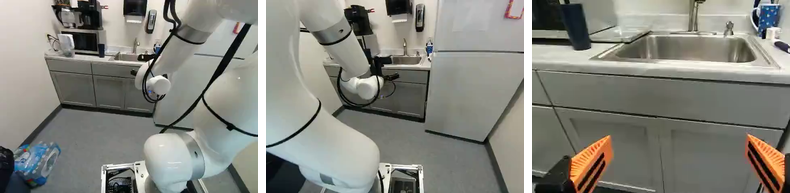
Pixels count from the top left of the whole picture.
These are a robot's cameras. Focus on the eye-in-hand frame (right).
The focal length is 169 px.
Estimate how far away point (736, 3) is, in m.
0.92
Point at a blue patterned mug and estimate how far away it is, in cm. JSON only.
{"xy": [770, 17], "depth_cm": 77.6}
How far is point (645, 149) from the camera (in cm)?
76.6
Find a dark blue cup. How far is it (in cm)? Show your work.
Position in the image: (575, 26)
Edges: (566, 29), (586, 24)
Size in the image = √((586 - 566)² + (29 - 24)²) = 21 px
True size ≈ 7.8 cm
Distance from the camera = focal length · true size / size in the image = 169 · 7.8 / 21 = 62.8 cm
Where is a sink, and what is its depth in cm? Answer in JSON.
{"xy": [689, 62], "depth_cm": 55.2}
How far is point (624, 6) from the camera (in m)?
1.02
